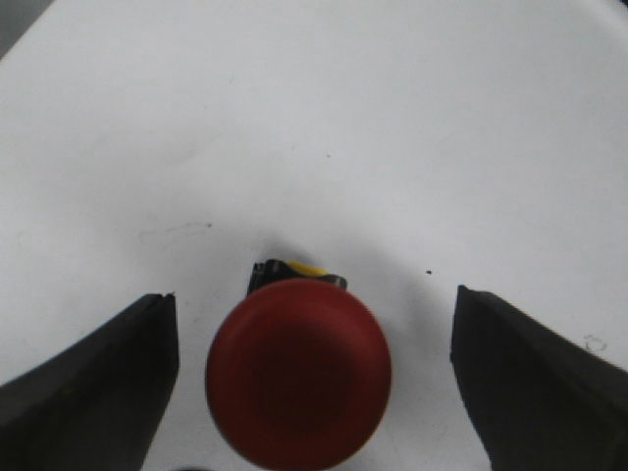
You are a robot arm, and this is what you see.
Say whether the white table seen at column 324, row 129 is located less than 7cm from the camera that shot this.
No.
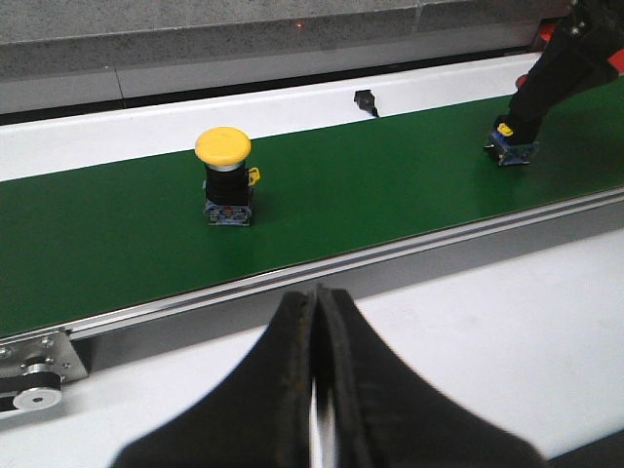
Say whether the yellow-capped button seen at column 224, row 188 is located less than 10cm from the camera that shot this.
No.
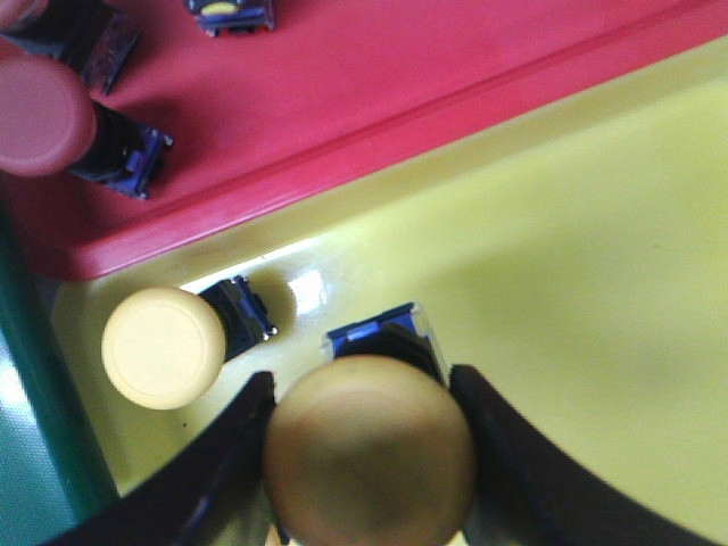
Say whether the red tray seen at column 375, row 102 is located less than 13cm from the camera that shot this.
No.
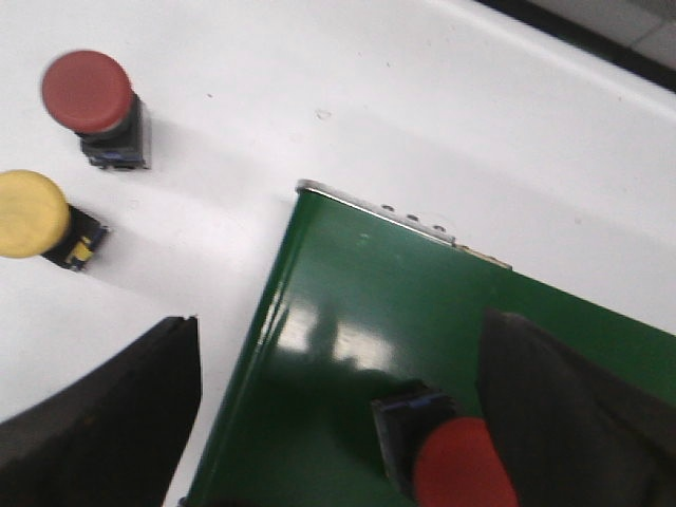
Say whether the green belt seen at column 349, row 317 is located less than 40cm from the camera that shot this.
Yes.
